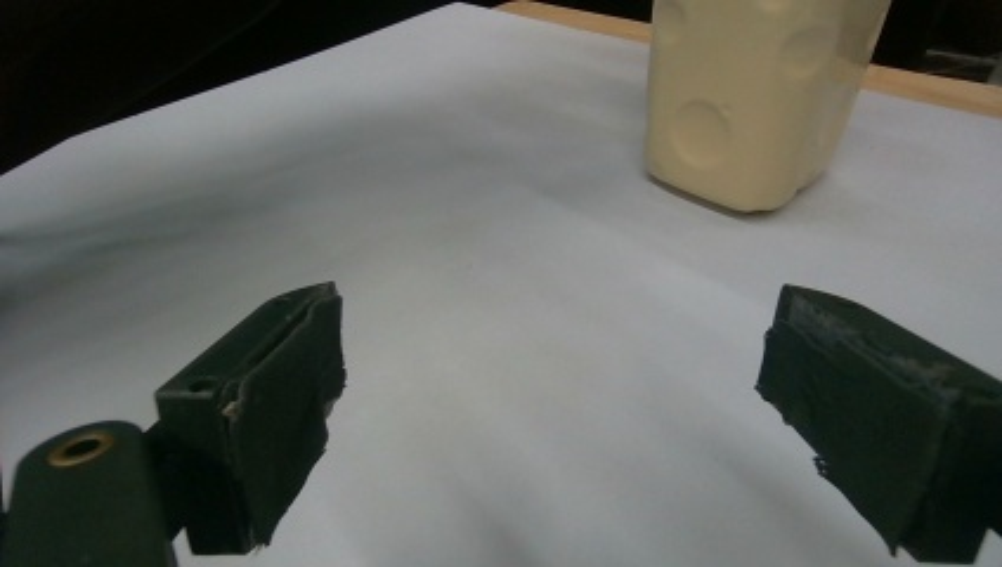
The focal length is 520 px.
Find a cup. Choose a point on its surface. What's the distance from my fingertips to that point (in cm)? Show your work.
Where the fingertips would meet: pixel (540, 313), depth ≈ 11.2 cm
Cup: pixel (759, 62), depth ≈ 20.7 cm
Ahead = object depth - fingertip depth = 20.7 - 11.2 = 9.5 cm
Right of the fingertips ≈ 9.7 cm
Down from the fingertips ≈ -9.6 cm
Total distance = √(ahead² + right² + down²) = √(9.5² + 9.7² + (-9.6)²) = 16.6 cm
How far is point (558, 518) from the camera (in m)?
0.164
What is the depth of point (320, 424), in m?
0.083
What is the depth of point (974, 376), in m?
0.063
